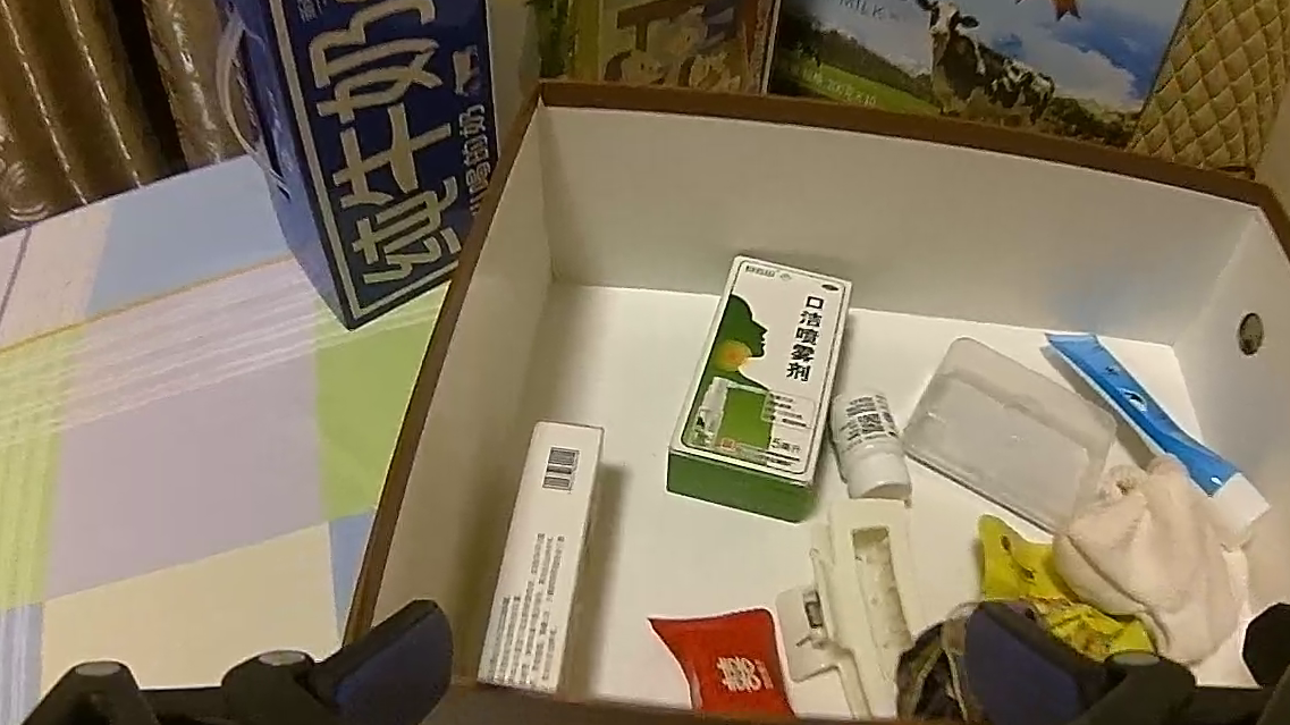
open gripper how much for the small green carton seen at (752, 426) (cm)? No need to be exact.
6 centimeters.
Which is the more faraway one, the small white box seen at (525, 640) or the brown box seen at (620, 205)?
The brown box.
